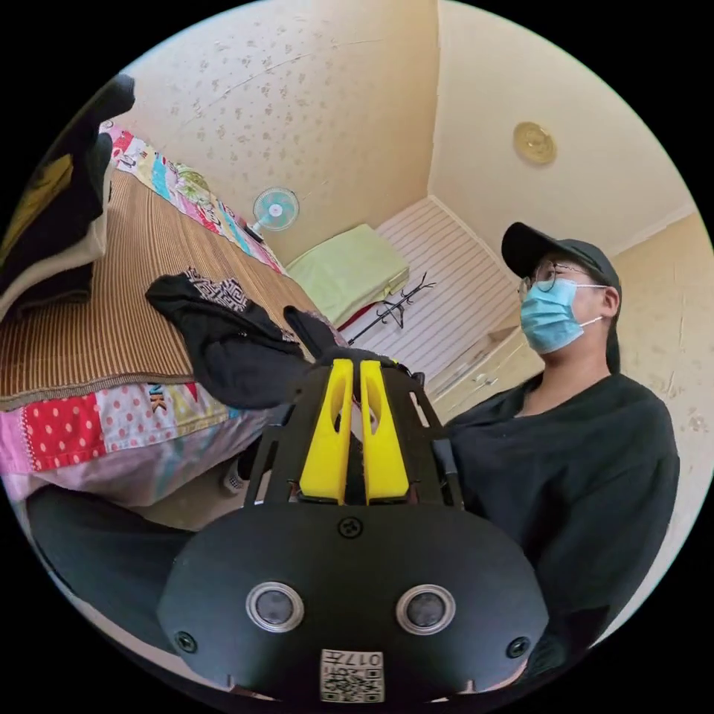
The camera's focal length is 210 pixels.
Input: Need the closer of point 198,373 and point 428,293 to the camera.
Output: point 198,373
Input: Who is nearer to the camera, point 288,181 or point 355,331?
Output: point 288,181
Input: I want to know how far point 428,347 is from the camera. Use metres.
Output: 3.19
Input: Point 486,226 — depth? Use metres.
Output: 2.51
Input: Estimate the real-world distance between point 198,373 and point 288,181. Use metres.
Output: 2.21
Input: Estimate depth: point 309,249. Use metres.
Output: 2.70
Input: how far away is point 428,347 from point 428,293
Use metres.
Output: 0.86
